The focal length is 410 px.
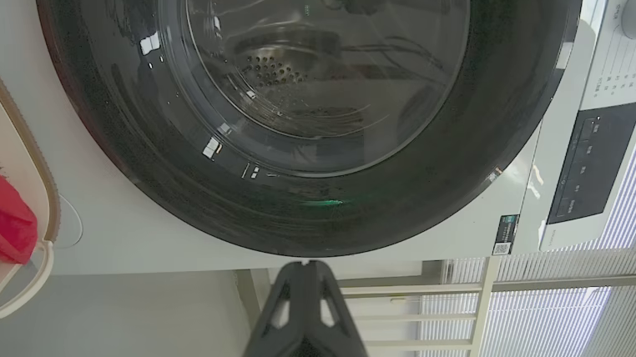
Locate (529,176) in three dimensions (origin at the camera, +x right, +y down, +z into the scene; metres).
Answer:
(0.259, -0.001, 0.498)

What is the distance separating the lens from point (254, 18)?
1.511 ft

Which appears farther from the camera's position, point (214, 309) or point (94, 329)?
point (214, 309)

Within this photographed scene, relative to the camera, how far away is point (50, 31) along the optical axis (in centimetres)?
39.2

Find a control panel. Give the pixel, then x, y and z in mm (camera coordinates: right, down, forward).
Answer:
(593, 160), at (335, -21, 495)

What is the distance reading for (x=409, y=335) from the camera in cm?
205.7

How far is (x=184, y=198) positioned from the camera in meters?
0.468

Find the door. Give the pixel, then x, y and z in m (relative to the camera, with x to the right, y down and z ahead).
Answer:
[117, 120], at (-0.206, -0.059, 0.430)

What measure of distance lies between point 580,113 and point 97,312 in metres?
0.853

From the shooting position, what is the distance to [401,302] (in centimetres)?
197.2

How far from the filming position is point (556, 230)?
0.542 metres

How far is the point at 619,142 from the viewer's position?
0.488 metres

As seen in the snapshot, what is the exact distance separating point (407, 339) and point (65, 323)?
176.9 cm

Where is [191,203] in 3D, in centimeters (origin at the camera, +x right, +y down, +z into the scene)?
(-14.4, 3.0, 47.0)

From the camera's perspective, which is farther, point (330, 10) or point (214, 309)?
point (214, 309)

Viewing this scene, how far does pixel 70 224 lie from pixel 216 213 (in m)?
0.233

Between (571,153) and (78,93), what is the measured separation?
547mm

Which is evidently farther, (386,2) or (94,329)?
(94,329)

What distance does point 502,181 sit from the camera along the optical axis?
500mm
